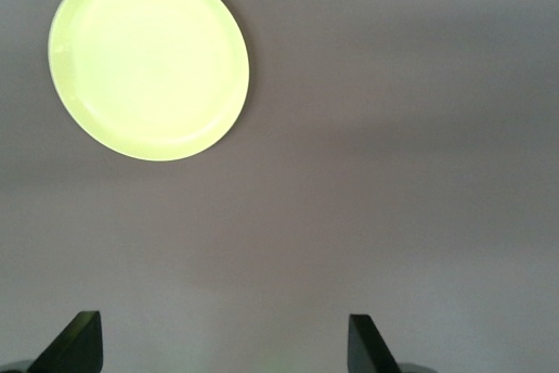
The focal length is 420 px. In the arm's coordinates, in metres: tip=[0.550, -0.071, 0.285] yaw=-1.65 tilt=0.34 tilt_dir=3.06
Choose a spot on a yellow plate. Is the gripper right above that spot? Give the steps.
Yellow plate: pixel (147, 59)
Going straight down, the gripper lands at: (243, 105)
Gap right in the image ≈ -0.090 m
Gap up in the image ≈ 0.048 m
Image right, in the arm's axes = (cos(yaw), sin(yaw)) = (cos(-1.65), sin(-1.65)) = (-0.079, -0.997)
Image up, in the arm's axes = (-sin(yaw), cos(yaw)) = (0.997, -0.079)
Move = gap right × image right + gap up × image up = -0.090 × (-0.079, -0.997) + 0.048 × (0.997, -0.079) = (0.055, 0.086) m
New position = tip + move = (0.550, -0.071) + (0.055, 0.086) = (0.605, 0.015) m
Length of the move = √(0.055² + 0.086²) = 0.102 m
Lined up (within 0.02 m)? 0.102 ≥ 0.02, so no
